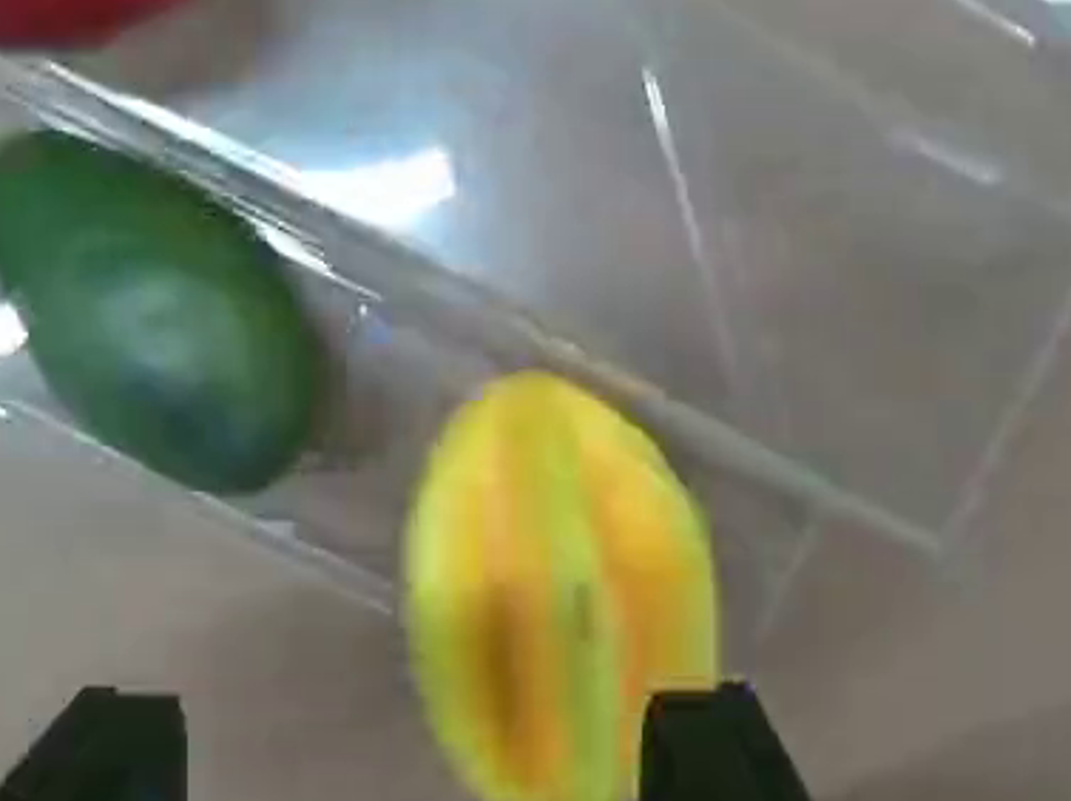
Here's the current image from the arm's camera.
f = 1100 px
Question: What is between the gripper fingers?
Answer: A yellow ridged fruit, like a star fruit

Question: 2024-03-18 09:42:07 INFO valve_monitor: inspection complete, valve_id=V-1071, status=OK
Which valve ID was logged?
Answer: The logged valve ID is V-1071.

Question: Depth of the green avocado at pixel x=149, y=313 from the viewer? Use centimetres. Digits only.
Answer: 22.9

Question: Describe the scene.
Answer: A yellow ridged fruit that looks like a star fruit sits near two black gripper fingers. To its left, a dark green, avocado-like fruit rests in a clear plastic container, and part of something red shows in the top left corner. The surface below is a dull brownish grey.

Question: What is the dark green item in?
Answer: A clear plastic container

